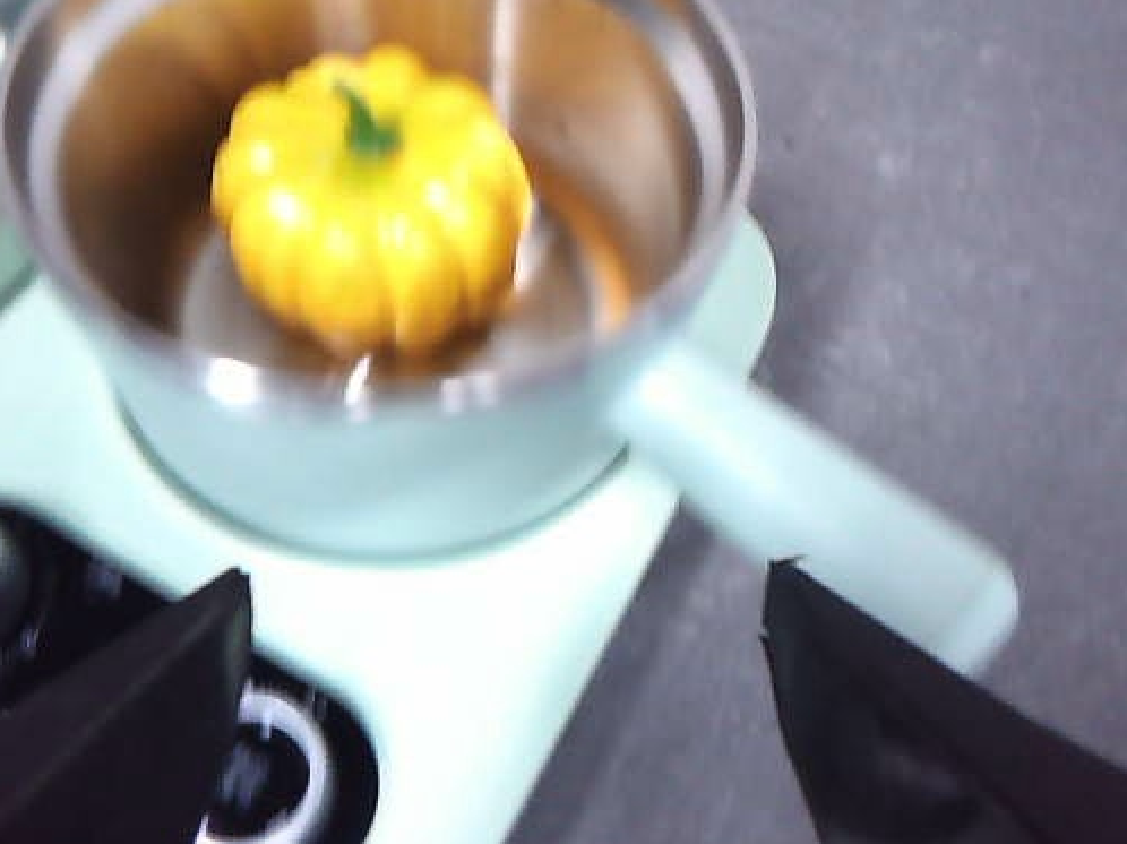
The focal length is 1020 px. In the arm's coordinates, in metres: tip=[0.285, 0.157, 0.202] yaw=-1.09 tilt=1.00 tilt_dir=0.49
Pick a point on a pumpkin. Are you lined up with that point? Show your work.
Pumpkin: pixel (370, 200)
Going straight down, the gripper lands at: (502, 819)
Gap right in the picture ≈ -0.034 m
Gap up in the picture ≈ 0.126 m
Picture right, in the arm's axes = (cos(yaw), sin(yaw)) = (cos(-1.09), sin(-1.09)) = (0.462, -0.887)
Picture up, in the arm's axes = (-sin(yaw), cos(yaw)) = (0.887, 0.462)
Move = gap right * picture right + gap up * picture up = -0.034 * (0.462, -0.887) + 0.126 * (0.887, 0.462) = (0.096, 0.088) m
New position = tip + move = (0.285, 0.157) + (0.096, 0.088) = (0.381, 0.245) m
Length of the move = sqrt(0.096^2 + 0.088^2) = 0.130 m
Lined up (within 0.02 m)? 0.130 >= 0.02, so no
